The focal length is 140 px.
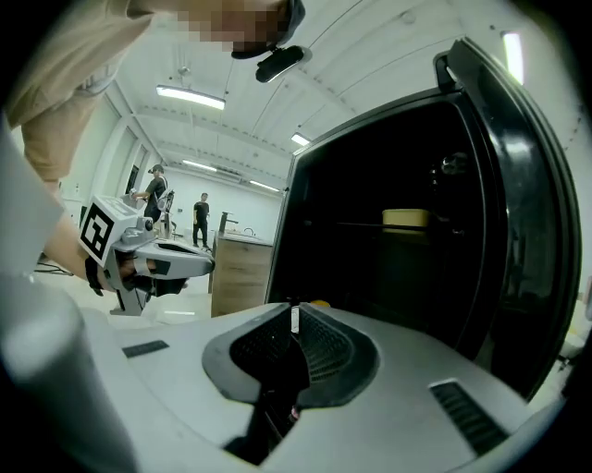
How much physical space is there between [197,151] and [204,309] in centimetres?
509.1

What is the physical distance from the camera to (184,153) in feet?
12.118

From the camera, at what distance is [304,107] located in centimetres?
190.6

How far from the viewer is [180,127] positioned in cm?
256.8

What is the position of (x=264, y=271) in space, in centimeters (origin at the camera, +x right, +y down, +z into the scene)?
(-21.7, 27.6, 100.7)

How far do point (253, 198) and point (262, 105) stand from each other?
4.336 metres

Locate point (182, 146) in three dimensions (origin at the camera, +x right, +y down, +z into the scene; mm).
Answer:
(-3768, -2992, 3561)

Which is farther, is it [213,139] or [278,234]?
[213,139]

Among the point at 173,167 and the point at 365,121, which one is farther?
the point at 173,167

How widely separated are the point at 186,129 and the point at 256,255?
4.363 m

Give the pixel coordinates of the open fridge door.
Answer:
(519, 186)

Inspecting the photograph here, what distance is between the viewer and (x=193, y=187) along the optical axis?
5.175 metres

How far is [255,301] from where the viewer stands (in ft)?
3.237

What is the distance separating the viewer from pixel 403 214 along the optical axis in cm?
24.1

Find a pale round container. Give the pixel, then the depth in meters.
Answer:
[405, 219], 0.237 meters

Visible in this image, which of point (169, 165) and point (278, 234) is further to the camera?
point (169, 165)

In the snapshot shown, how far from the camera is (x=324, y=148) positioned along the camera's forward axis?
270 mm

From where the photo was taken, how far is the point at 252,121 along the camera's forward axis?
2444mm

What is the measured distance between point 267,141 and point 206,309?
145.07 inches
